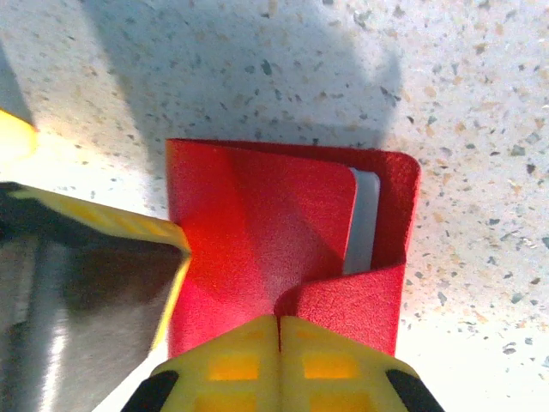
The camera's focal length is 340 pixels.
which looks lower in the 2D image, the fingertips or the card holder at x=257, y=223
The fingertips
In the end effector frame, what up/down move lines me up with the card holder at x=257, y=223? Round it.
Up by 2 centimetres
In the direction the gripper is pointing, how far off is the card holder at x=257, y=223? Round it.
3 centimetres
